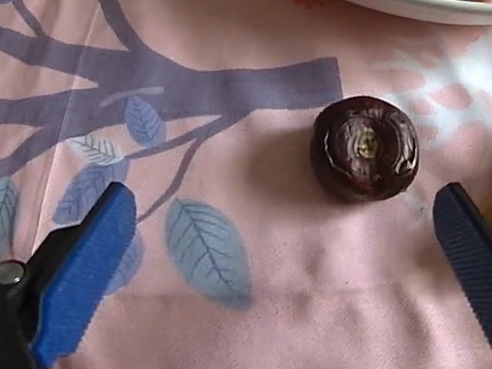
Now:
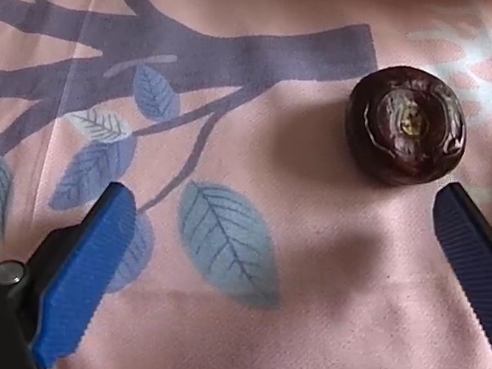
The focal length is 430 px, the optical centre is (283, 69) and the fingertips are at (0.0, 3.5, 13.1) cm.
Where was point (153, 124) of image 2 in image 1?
[143, 148]
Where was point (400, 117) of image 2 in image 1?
[357, 142]
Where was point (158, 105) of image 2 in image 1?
[147, 132]
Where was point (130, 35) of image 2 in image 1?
[122, 69]
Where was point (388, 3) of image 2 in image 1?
[355, 36]
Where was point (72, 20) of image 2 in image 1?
[70, 53]
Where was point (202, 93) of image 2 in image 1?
[186, 121]
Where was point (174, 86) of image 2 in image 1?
[161, 115]
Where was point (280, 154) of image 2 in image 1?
[253, 174]
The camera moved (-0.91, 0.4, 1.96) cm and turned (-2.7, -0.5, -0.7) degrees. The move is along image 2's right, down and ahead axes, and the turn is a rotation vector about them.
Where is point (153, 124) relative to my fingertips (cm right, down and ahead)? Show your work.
In image 1: (143, 148)
Lens distortion: small
Corrected for the turn = (143, 148) rotated by (2.7, 0.5, 0.7) degrees = (147, 125)
Parallax in x = 147 − 153 = -6 px, too small to triangulate
Depth ≈ 14.7 cm
Right of the camera ≈ -4.6 cm
Down from the camera ≈ 1.9 cm
Offset = (right, down, depth) − fingertips = (-4.6, 1.9, 14.7) − (0.0, 3.5, 13.1) = (-4.6, -1.6, 1.6) cm
Would the fingertips close on that exact spot? no
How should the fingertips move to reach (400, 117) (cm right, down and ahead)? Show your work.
In image 1: (357, 142)
Lens distortion: small
Corrected for the turn = (357, 142) rotated by (2.7, 0.5, 0.7) degrees = (360, 122)
Parallax in x = 360 − 400 = -40 px
Pixels from centre = 360 − 283 = 77 px
Depth = (focal length × move right − pixels from centre × move ahead) ÷ parallax = (430 × (-0.91) − 77 × 1.96) ÷ (-40) = (-391.3 − 150.92) ÷ (-40) = -542.22 ÷ (-40) = 13.6 cm
Right of the camera = (x − centre x) × depth ÷ focal length = (400 − 283) × 13.6 ÷ 430 = 3.7 cm
Down from the camera = (y − centre y) × depth ÷ focal length = (117 − 69) × 13.6 ÷ 430 = 1.5 cm
Offset = (right, down, depth) − fingertips = (3.7, 1.5, 13.6) − (0.0, 3.5, 13.1) = (3.7, -2.0, 0.5) cm
Would the fingertips close on that exact spot? maybe
